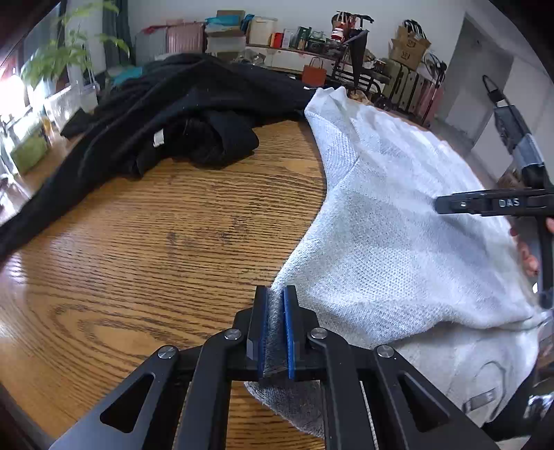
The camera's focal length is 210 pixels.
Prompt: From the camera, how far is point (352, 281)?
1) 5.3 in
2) 2.2 in
3) 3.4 in
Response: 1)

Prompt: Does point (367, 385) appear deeper in the image than point (308, 263)?
1) No
2) Yes
Response: 1)

Prompt: Give me the depth of point (367, 322).
1) 4.6 in
2) 3.3 in
Response: 1)

Prompt: Calculate the distance from point (437, 214) to point (327, 288).
1) 27.3 in
2) 7.2 in
3) 17.5 in
4) 11.2 in
Response: 2)

Prompt: Depth reading at point (437, 214)?
1) 4.2 in
2) 7.8 in
Response: 2)

Prompt: Depth to point (350, 260), please.
1) 2.7 in
2) 11.8 in
3) 24.6 in
4) 5.7 in
Response: 4)

